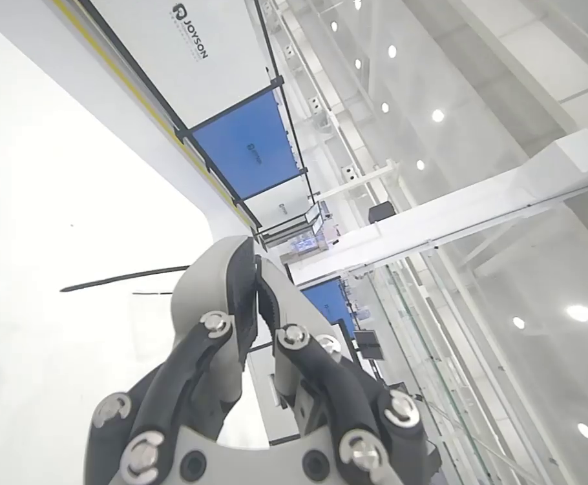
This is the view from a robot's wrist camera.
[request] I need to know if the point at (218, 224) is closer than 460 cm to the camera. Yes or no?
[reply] yes
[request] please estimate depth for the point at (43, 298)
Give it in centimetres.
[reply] Depth: 23.1 cm.
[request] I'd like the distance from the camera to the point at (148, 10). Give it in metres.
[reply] About 1.519 m.
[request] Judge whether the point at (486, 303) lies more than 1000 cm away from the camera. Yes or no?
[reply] no
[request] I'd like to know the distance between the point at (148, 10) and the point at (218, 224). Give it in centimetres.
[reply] Best guess: 144.9 cm.
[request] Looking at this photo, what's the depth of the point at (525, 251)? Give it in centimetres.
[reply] The camera is 383.7 cm from the point at (525, 251).
